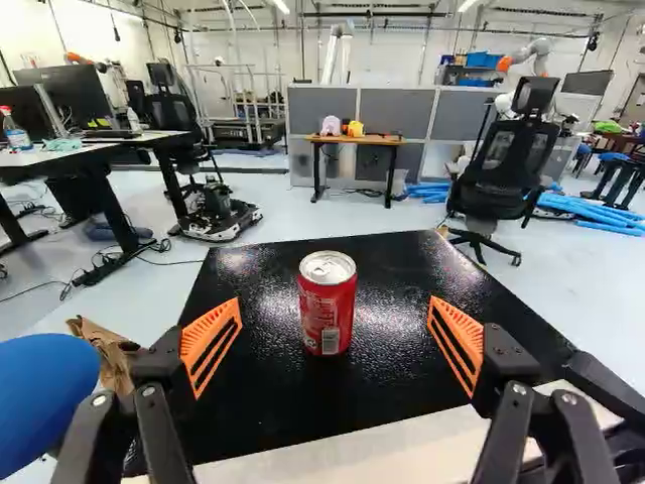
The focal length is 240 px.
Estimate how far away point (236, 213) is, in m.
2.187
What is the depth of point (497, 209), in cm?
163.4
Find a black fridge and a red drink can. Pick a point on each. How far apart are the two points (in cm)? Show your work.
Black fridge: pixel (272, 388), depth ≈ 23.7 cm
Red drink can: pixel (327, 303), depth ≈ 22.0 cm
Difference in the image plane ≈ 10.4 cm
Depth difference = 23.7 − 22.0 = 1.7 cm
Straight-line distance = √(difference in the image plane² + depth difference²) = √(10.4² + 1.7²) = 10.5 cm
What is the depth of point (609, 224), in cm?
235.3
